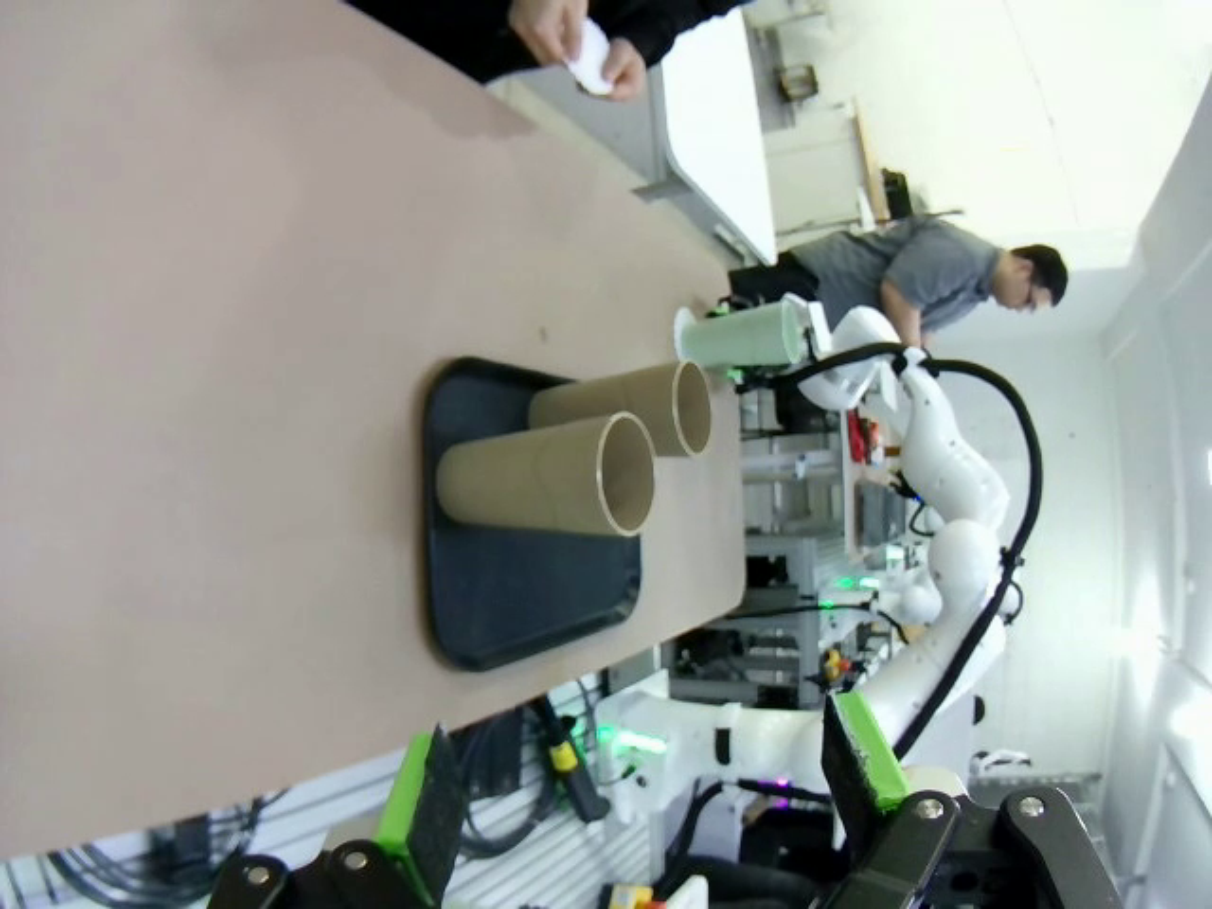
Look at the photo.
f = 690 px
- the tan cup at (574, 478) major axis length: 16.8 centimetres
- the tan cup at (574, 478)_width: 7.1 centimetres
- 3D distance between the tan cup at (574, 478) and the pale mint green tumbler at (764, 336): 55.4 centimetres
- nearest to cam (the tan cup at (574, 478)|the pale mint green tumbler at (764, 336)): The tan cup
